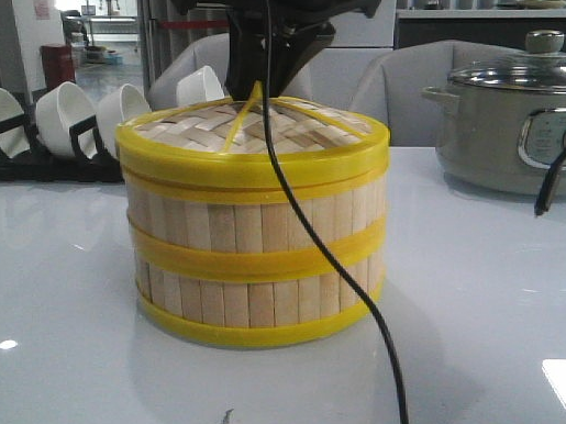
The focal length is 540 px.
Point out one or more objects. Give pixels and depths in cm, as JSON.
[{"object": "black dish rack", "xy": [110, 170], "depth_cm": 75.9}, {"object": "glass pot lid", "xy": [545, 65], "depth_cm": 69.7}]
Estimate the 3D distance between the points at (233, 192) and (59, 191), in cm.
49.5
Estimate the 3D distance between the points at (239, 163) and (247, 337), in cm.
12.9
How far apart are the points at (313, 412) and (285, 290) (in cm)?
8.8
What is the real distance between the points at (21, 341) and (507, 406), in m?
0.355
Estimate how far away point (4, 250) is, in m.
0.569
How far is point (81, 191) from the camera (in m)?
0.760
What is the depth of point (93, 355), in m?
0.401
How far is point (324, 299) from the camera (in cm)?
40.0
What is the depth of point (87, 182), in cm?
76.5
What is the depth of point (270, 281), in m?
0.382
